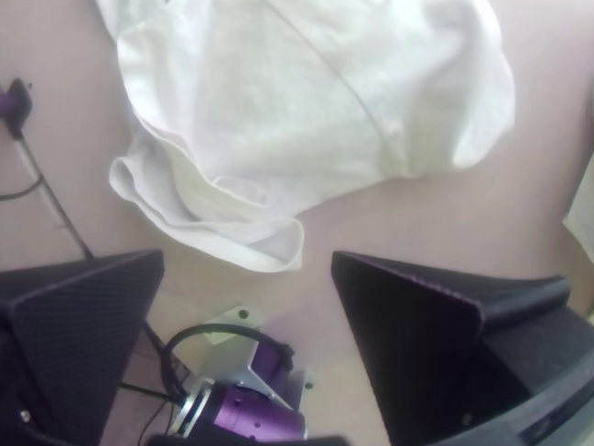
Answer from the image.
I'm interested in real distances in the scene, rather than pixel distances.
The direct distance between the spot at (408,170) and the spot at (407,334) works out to 13.2 cm.
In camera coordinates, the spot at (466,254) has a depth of 22.2 cm.
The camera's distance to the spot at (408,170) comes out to 18.4 cm.
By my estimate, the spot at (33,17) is 18.5 cm from the camera.
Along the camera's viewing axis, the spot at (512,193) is 20.3 cm out.
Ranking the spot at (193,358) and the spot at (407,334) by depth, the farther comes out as the spot at (193,358).
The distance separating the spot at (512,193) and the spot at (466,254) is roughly 6.0 cm.
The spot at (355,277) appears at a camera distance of 10.0 cm.
